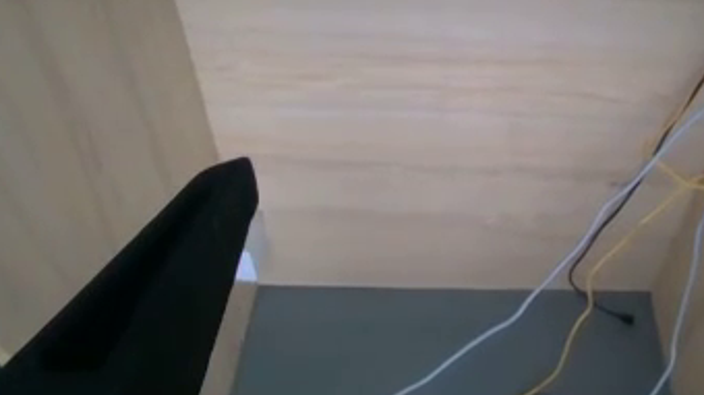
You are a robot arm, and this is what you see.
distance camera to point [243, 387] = 114.0 cm
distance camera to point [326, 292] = 123.4 cm
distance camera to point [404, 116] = 95.0 cm
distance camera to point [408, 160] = 101.1 cm
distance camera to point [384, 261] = 119.8 cm
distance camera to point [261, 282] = 126.9 cm
